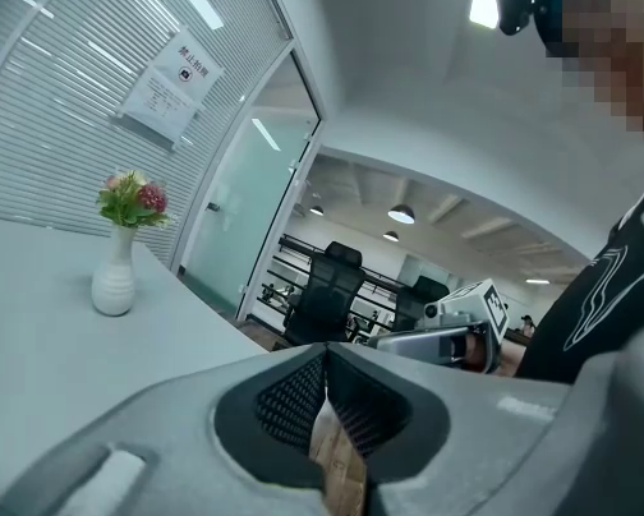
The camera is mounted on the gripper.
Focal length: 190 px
Prompt: The surface at x=263, y=327 vs the surface at x=470, y=266: is the first one farther from the camera? Write 1 for yes and 0 for no.
Response: 0

Prompt: I'm wondering how far the surface at x=219, y=229 is from the surface at x=302, y=222.
Response: 2.79 meters

Prompt: Work out how much farther the surface at x=302, y=222 lies from the camera than the surface at x=242, y=144 does.
Response: 2.67 meters

Prompt: Which of the surface at x=369, y=261 and the surface at x=237, y=314 is the camera farther from?
Response: the surface at x=369, y=261

Prompt: Say the depth of the surface at x=219, y=229.
Response: 2.07 meters

Prompt: Measure the surface at x=242, y=144 to the surface at x=470, y=266, straight line.
Response: 5.16 meters

Prompt: How much distance lies between the surface at x=263, y=327 and the surface at x=237, y=314, point to point?
Response: 0.32 meters

